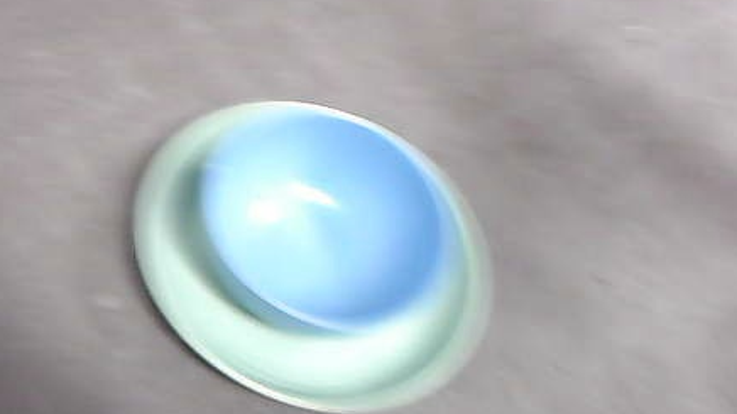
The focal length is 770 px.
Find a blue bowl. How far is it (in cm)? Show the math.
Position in the image: (330, 222)
Opposite edges: (272, 111), (374, 323)
Size in the image = sqrt((374 - 272)^2 + (323 - 111)^2) = 235 px
Actual size: about 13.3 cm
Depth = focal length * actual size / size in the image = 770 * 13.3 / 235 = 43.6 cm
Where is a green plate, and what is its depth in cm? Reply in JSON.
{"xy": [325, 372], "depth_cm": 41.8}
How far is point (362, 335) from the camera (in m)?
0.437
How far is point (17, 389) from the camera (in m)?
0.370
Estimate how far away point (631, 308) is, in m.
0.508
